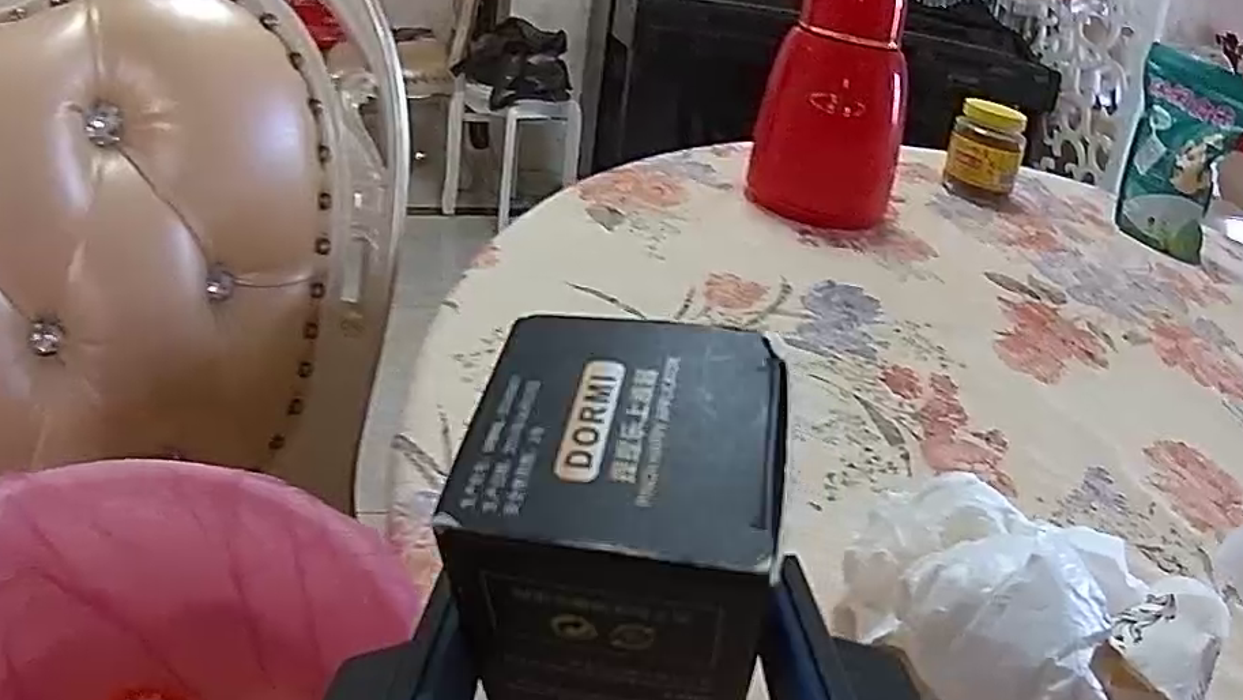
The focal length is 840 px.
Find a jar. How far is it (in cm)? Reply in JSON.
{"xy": [985, 147], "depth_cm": 86.1}
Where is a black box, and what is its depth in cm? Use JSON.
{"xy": [607, 511], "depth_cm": 9.0}
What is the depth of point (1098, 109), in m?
2.388
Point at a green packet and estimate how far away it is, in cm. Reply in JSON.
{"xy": [1197, 105], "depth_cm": 79.9}
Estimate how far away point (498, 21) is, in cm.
266.8
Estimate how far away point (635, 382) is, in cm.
10.4
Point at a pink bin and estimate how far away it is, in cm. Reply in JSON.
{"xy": [116, 621], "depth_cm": 31.0}
